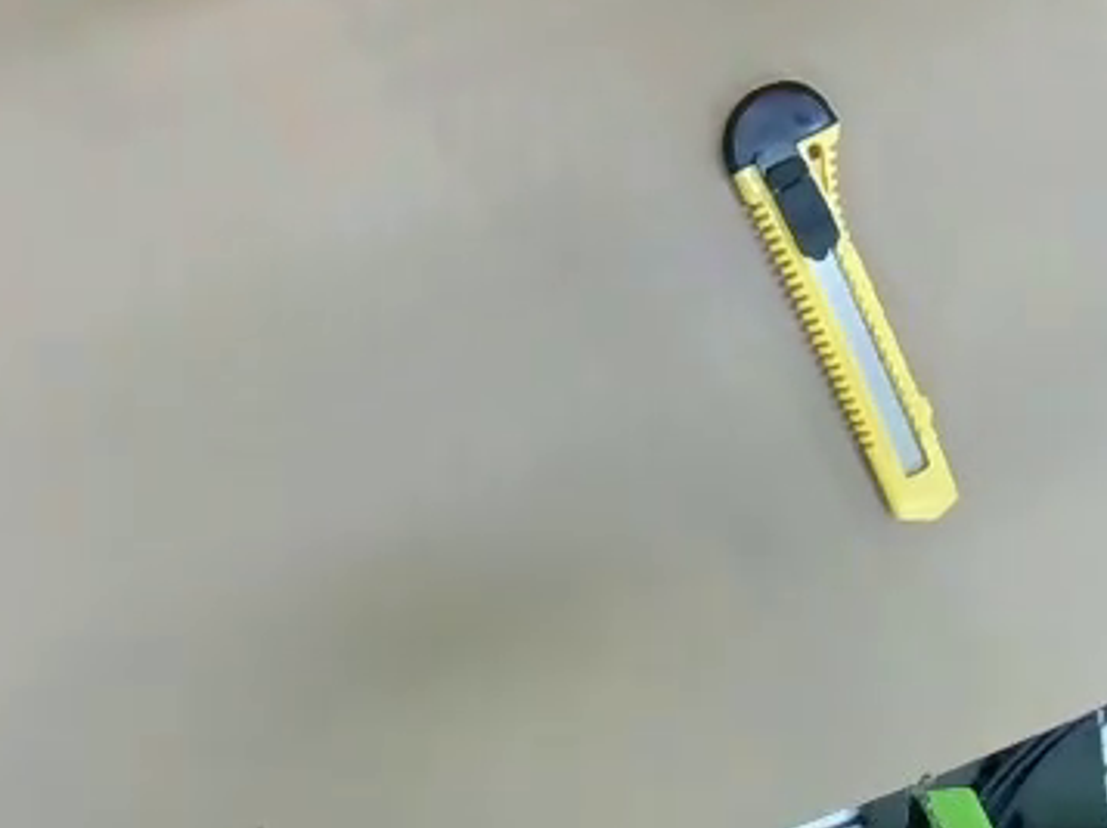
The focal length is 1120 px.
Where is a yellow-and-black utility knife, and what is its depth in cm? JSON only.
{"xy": [782, 138], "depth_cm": 32.0}
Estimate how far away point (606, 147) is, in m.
0.330
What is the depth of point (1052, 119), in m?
0.333
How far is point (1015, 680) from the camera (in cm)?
37.1
